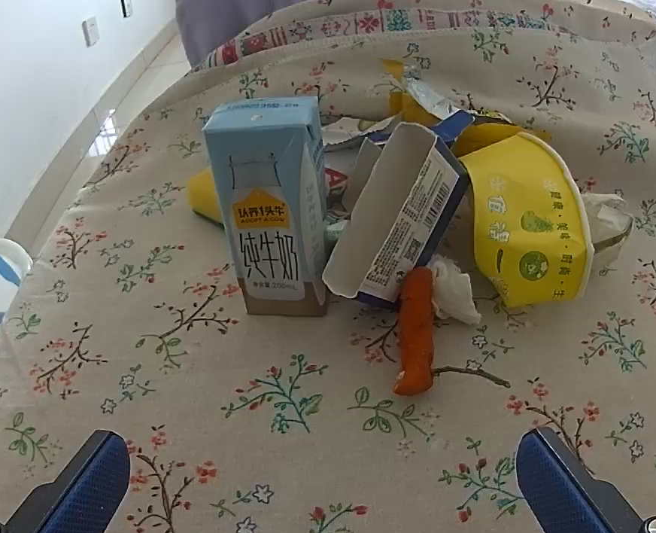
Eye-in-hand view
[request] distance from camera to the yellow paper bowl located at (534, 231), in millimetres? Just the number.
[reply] 239
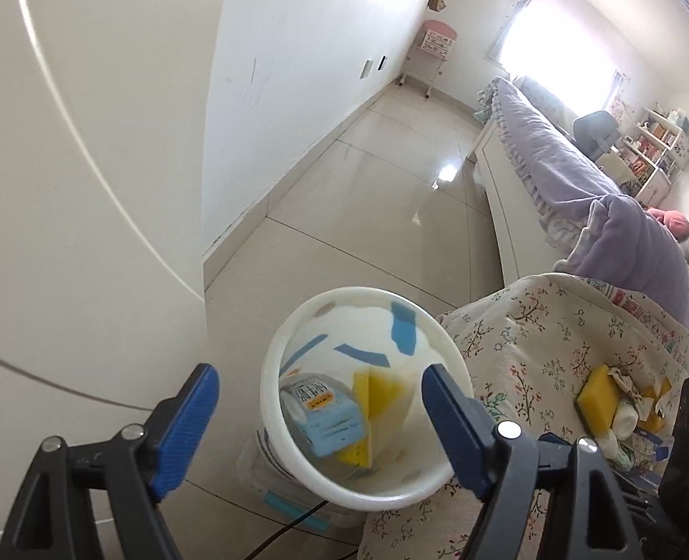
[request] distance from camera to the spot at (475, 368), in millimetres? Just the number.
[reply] 294
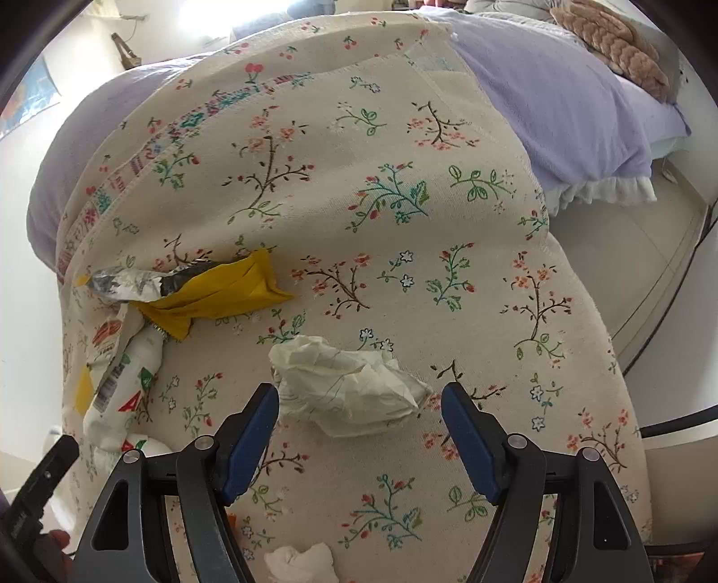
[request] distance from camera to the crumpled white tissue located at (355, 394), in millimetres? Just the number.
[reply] 115
